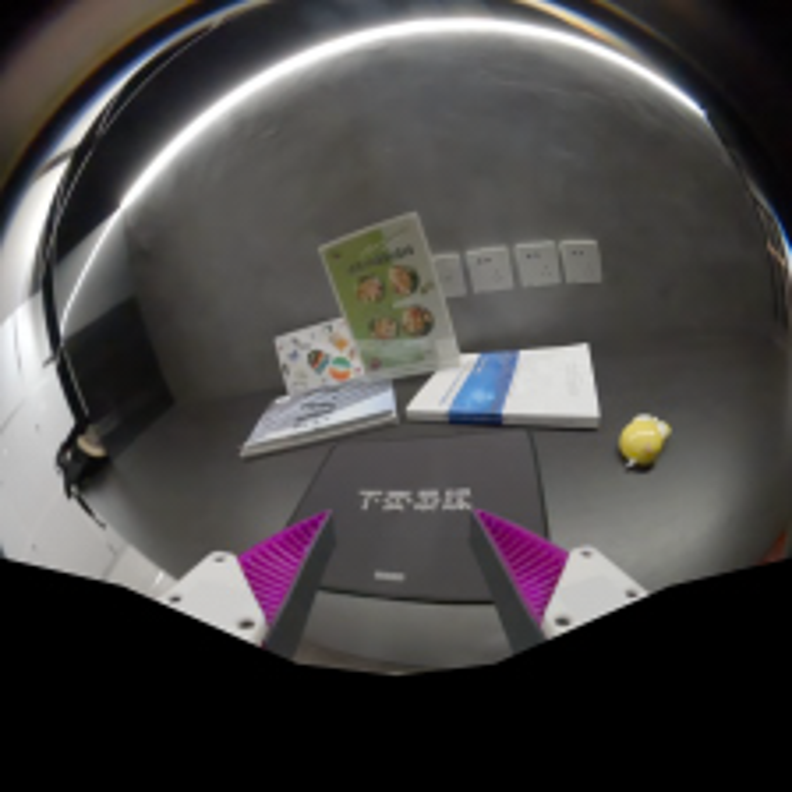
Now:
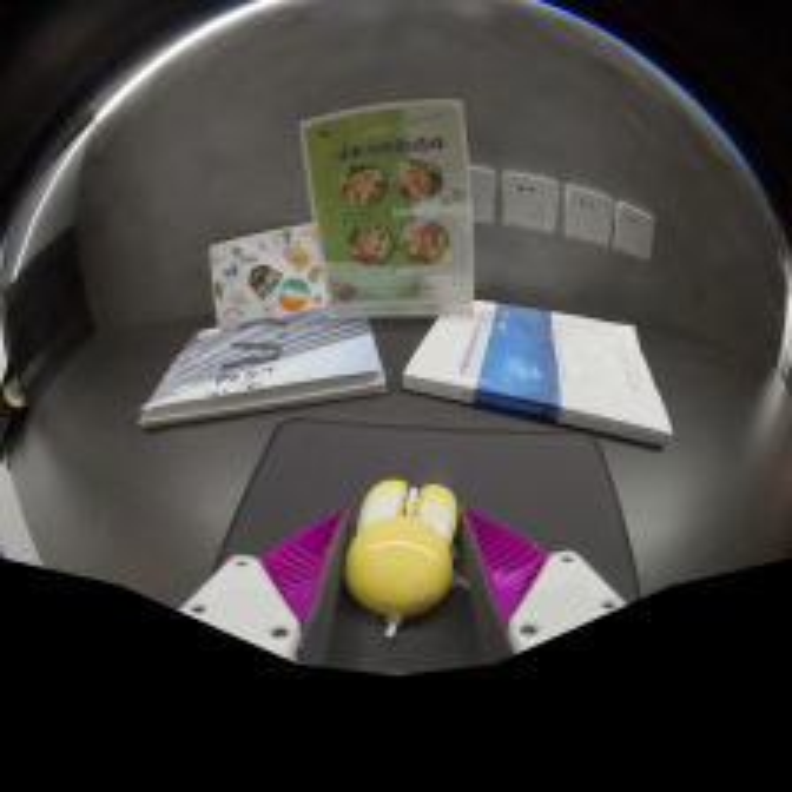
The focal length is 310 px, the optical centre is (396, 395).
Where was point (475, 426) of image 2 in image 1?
[448, 434]
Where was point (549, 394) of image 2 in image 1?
[496, 407]
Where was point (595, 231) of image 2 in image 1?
[546, 275]
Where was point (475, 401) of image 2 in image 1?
[450, 419]
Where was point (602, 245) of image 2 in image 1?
[557, 284]
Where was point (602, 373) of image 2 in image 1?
[546, 386]
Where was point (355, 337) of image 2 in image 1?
[382, 392]
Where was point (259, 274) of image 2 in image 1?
[314, 356]
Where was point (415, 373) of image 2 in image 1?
[413, 408]
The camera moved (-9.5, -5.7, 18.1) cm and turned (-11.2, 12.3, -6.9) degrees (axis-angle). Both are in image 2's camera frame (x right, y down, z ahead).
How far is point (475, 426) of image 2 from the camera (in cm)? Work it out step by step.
Match in image 1: (448, 434)
Lens distortion: small
Without the rotation = (448, 434) rotated by (11.2, -12.3, 6.9) degrees = (379, 375)
Disparity in x = 379 - 475 = -96 px
Pixels from centre = 379 - 396 = -17 px
Depth = (focal length * move right - pixels from centre * move ahead) / disparity = (310 * (-9.5) - (-17) * 18.1) / (-96) = (-2945 - (-307.7)) / (-96) = -2637.3 / (-96) = 27.5 cm
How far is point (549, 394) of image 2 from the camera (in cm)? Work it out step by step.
Match in image 1: (496, 407)
Lens distortion: too large to triangulate
Estimated depth ~ 27.1 cm
